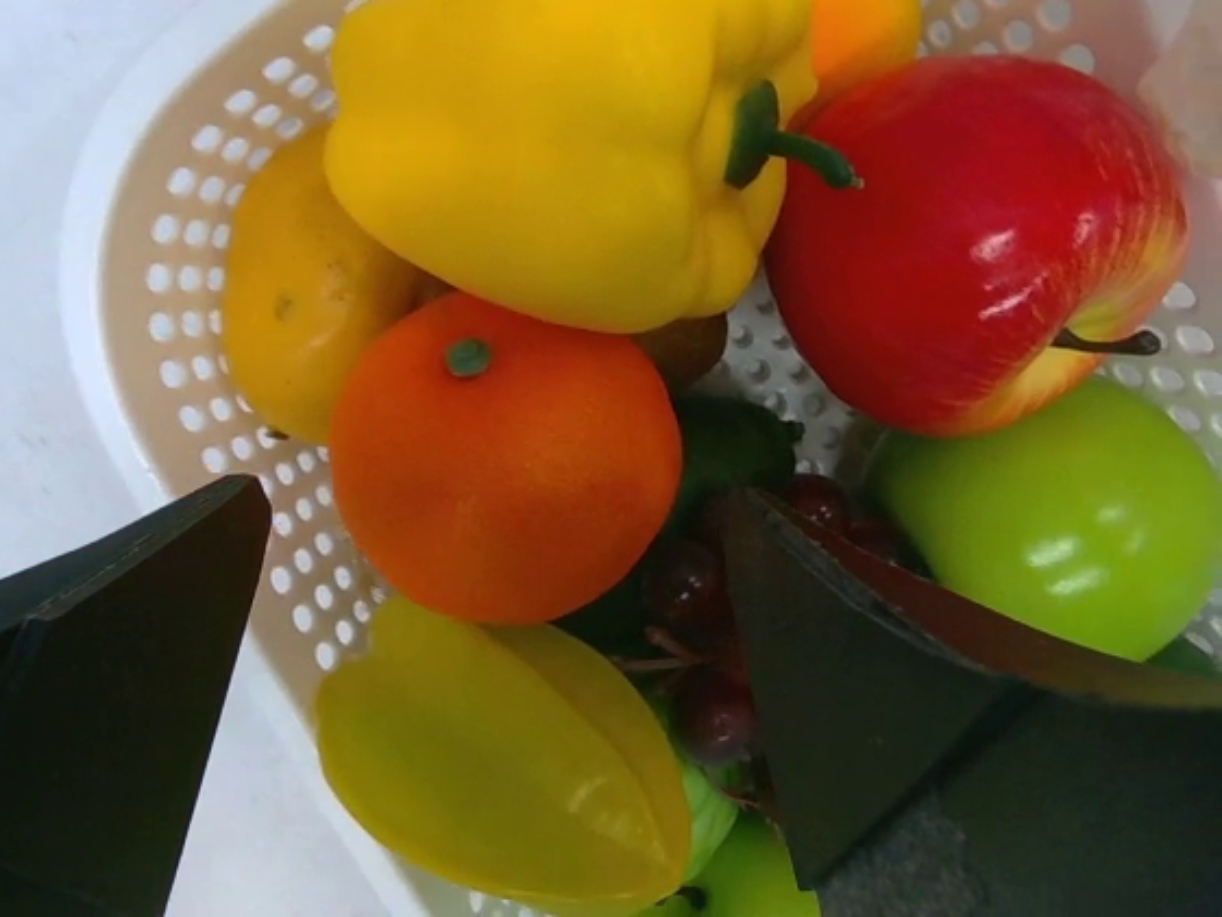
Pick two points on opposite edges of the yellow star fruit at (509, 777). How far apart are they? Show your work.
Physical span ≈ 5.6 cm
Opposite edges: (435, 873), (603, 658)
Span in pixels = √((603 − 435)² + (873 − 658)²) = 273 px
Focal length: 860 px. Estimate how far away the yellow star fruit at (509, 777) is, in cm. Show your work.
Depth = focal length × physical span ÷ span in pixels = 860 × 5.6 ÷ 273 = 17.6 cm
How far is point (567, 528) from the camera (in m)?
0.160
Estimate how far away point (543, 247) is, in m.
0.145
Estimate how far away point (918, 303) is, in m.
0.162
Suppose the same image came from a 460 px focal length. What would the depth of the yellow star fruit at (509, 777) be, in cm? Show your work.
Depth = focal length × physical span ÷ span in pixels = 460 × 5.6 ÷ 273 = 9.4 cm
